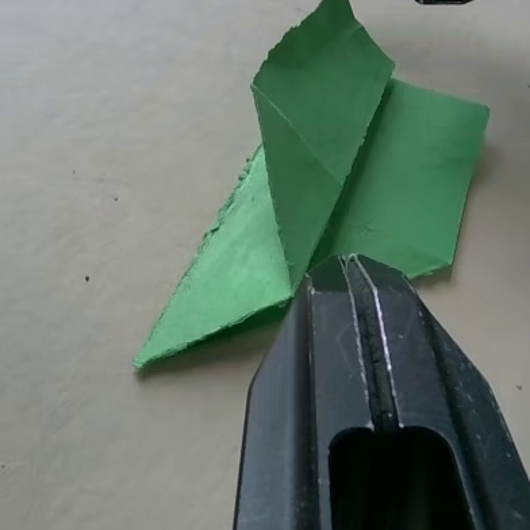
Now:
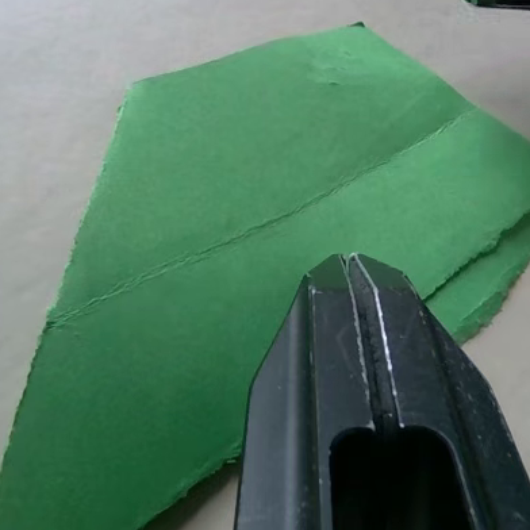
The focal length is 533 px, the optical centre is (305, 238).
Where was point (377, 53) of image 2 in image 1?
[310, 9]
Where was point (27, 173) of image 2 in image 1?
[75, 44]
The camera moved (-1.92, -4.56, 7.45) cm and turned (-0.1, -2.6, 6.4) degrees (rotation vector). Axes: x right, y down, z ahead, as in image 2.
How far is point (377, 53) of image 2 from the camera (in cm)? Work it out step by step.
Same point in image 1: (310, 9)
Lens distortion: small
Without the rotation = (310, 9) rotated by (0.1, 2.6, -6.4) degrees = (309, 7)
Parallax in x = 309 - 377 = -68 px
Pixels from centre = 309 - 305 = 4 px
Depth = (focal length * move right - pixels from centre * move ahead) / parallax = (533 * (-1.92) - 4 * 7.45) / (-68) = (-1023.36 - 29.8) / (-68) = -1053.16 / (-68) = 15.5 cm
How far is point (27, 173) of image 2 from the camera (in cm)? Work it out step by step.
Same point in image 1: (75, 44)
Lens distortion: small
Without the rotation = (75, 44) rotated by (0.1, 2.6, -6.4) degrees = (83, 72)
Parallax in y = 72 - 173 = -101 px
Pixels from centre = 72 - 238 = -166 px
Depth = (focal length * move down - pixels from centre * move ahead) / parallax = (533 * (-4.56) - (-166) * 7.45) / (-101) = (-2430.48 - (-1236.7)) / (-101) = -1193.78 / (-101) = 11.8 cm
